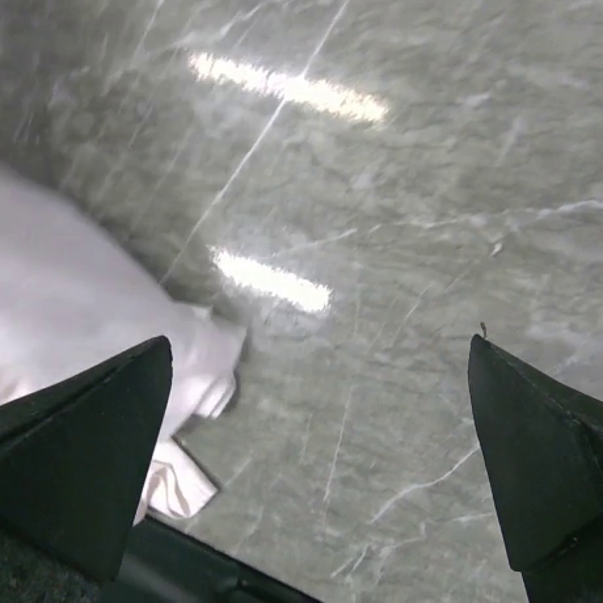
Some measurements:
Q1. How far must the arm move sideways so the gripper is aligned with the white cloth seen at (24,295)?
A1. Left: 0.194 meters

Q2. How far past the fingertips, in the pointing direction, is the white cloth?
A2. 0.122 meters

